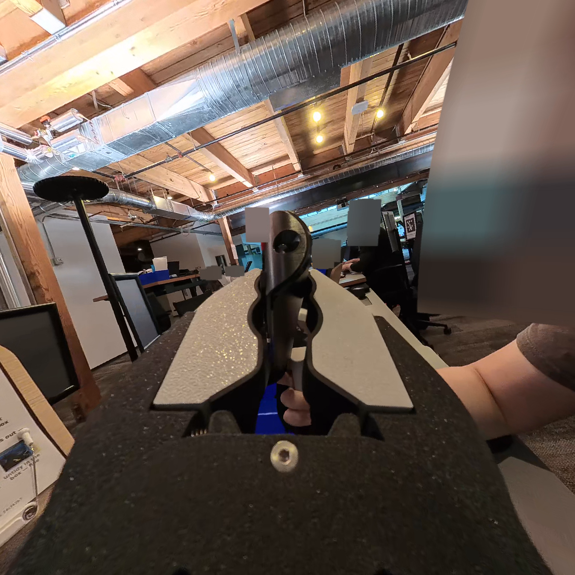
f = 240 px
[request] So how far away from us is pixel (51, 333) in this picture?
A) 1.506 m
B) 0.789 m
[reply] B
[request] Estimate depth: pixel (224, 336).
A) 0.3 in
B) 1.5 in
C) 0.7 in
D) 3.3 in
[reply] D
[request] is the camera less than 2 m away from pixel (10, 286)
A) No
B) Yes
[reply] A
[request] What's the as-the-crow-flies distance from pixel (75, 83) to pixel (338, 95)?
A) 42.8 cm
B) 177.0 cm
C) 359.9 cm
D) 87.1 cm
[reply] C
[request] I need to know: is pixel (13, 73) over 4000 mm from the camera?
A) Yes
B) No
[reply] B
